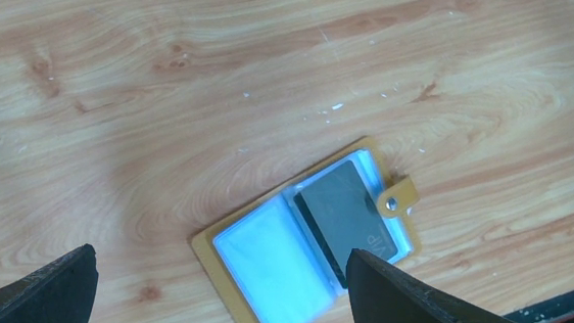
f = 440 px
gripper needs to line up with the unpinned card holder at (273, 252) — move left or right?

right

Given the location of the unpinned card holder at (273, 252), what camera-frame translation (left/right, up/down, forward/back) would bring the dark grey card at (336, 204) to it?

left 4.8 centimeters, then down 3.5 centimeters, then back 0.7 centimeters

